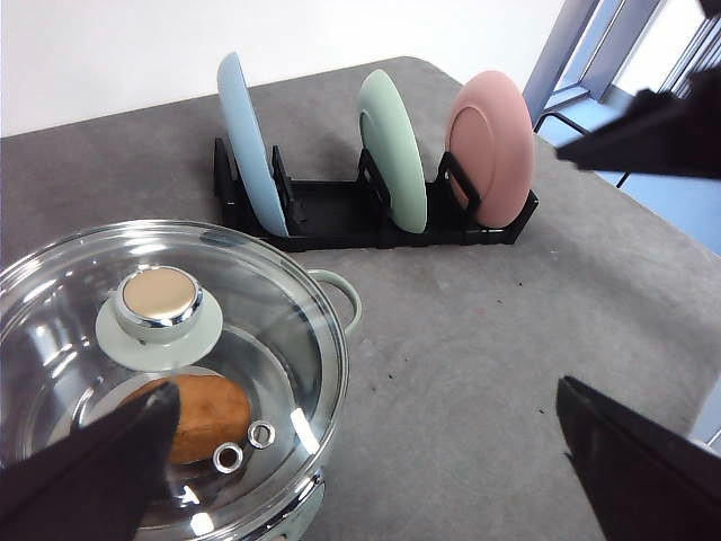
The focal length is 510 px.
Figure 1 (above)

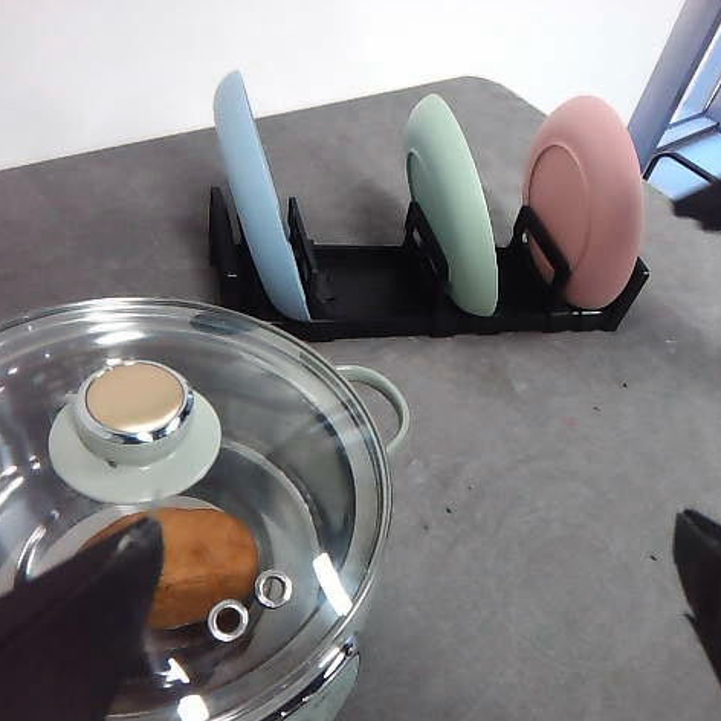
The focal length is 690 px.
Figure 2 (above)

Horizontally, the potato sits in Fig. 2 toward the left.
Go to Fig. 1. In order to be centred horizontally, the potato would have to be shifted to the right.
